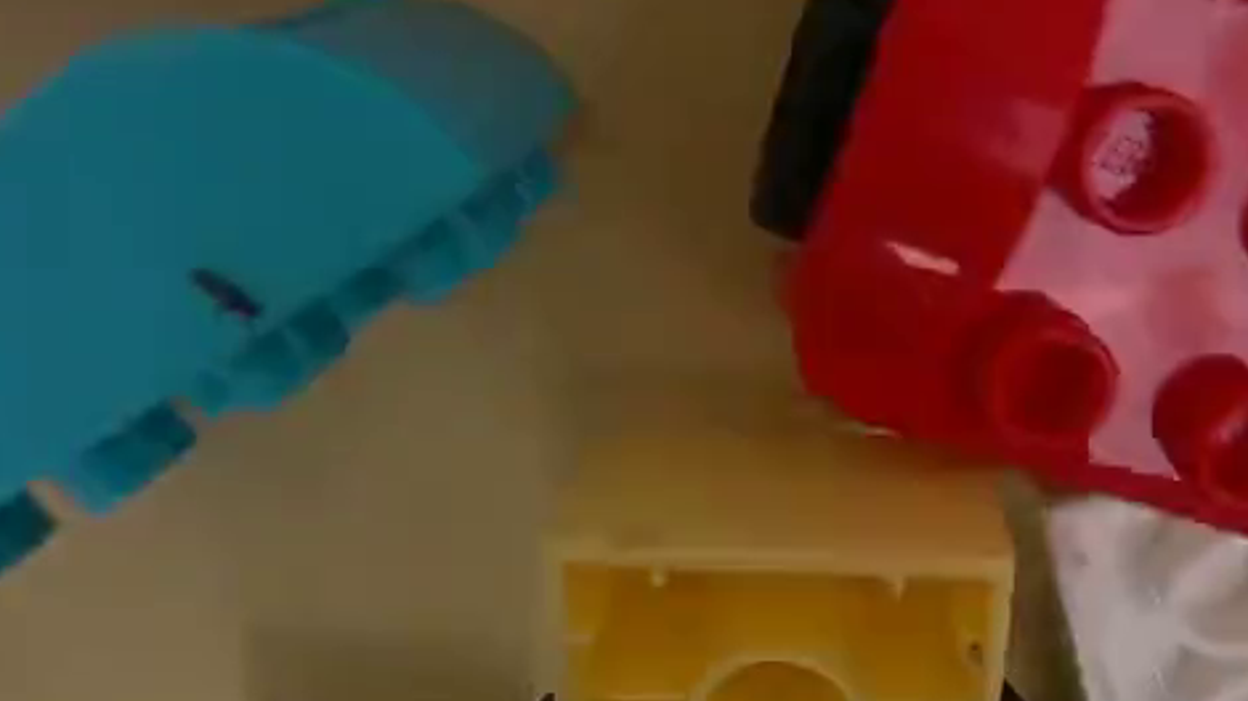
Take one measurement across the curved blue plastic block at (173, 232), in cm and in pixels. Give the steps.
Actual size: about 2.6 cm
Edges: (69, 63), (279, 402)
Size in the image = sqrt((279 - 69)^2 + (402 - 63)^2) = 399 px
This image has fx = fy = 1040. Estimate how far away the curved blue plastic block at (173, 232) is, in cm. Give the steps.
Distance from the camera = focal length * actual size / size in the image = 1040 * 2.6 / 399 = 6.8 cm
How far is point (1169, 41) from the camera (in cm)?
6.8
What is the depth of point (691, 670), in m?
0.07
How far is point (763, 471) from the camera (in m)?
0.09
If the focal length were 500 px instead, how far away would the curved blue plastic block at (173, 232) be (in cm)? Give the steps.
Distance from the camera = focal length * actual size / size in the image = 500 * 2.6 / 399 = 3.3 cm
